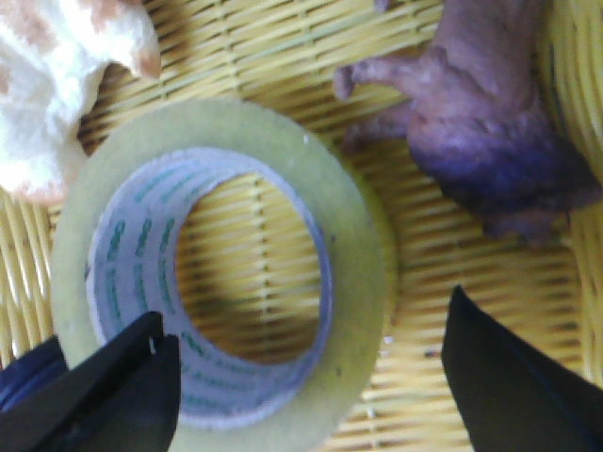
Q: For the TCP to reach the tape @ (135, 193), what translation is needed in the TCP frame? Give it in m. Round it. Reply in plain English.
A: 0.06 meters to the left, 0.02 meters up and 0.05 meters forward, relative to the hand.
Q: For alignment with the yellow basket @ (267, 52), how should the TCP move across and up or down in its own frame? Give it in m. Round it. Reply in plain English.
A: The in-plane displacement from the gripper axis to the yellow basket @ (267, 52) amounts to 0.02 meters to the left and 0.07 meters up.
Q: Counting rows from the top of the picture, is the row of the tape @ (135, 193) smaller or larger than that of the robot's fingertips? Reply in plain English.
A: The row number is smaller for the tape @ (135, 193).
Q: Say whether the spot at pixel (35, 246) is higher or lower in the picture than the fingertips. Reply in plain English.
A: The spot at pixel (35, 246) is higher in the picture.
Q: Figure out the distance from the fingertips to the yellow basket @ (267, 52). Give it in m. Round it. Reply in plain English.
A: Approximately 0.12 meters.
